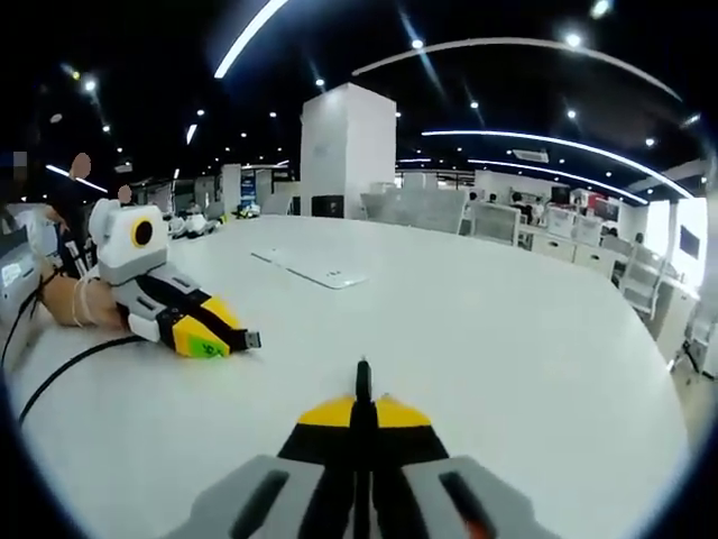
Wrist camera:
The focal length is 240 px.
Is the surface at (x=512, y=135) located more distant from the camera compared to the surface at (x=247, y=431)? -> yes
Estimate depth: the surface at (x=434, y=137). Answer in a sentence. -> I'd say 435.5 centimeters.
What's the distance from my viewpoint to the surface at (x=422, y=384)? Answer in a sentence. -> I'd say 14.1 centimeters.
